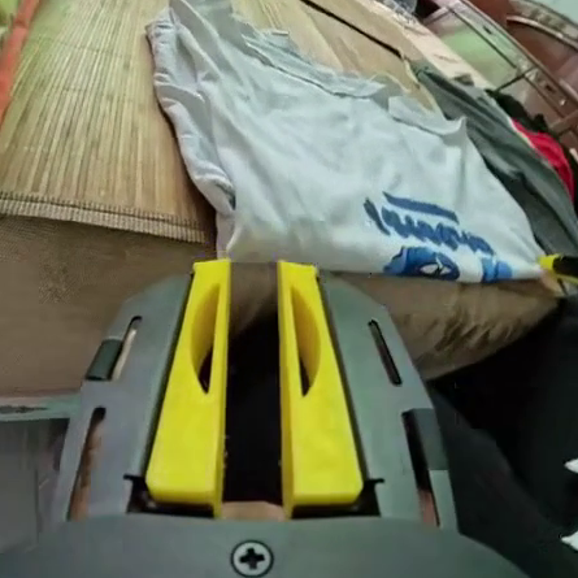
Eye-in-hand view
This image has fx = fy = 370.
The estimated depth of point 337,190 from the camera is 16 inches.
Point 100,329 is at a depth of 12 inches.
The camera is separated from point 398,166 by 23 inches.
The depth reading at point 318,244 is 13 inches.
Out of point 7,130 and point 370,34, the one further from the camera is point 370,34.
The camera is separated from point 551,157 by 45 inches.
